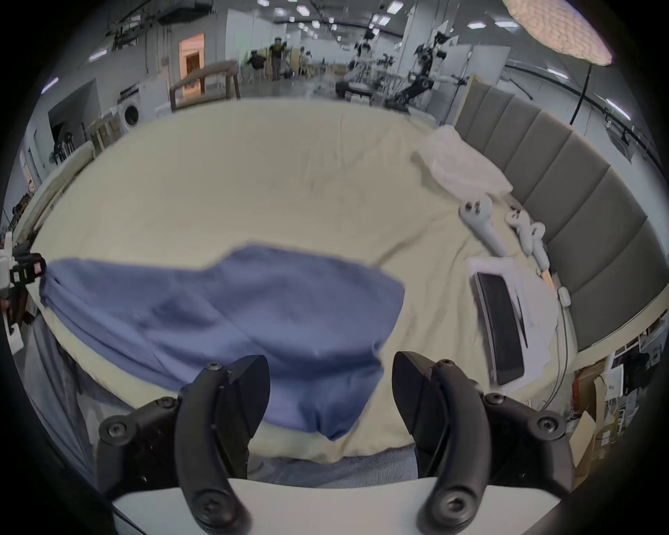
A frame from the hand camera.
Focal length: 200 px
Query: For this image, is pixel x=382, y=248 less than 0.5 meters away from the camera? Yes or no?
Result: Yes.
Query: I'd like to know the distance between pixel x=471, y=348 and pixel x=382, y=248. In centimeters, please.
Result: 17.5 centimeters.
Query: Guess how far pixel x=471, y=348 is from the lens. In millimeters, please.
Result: 192 millimeters.
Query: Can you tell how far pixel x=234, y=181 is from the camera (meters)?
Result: 0.293 meters.
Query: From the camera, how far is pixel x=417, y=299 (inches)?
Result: 8.7 inches.
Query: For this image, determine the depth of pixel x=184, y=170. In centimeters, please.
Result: 30.3 centimeters.
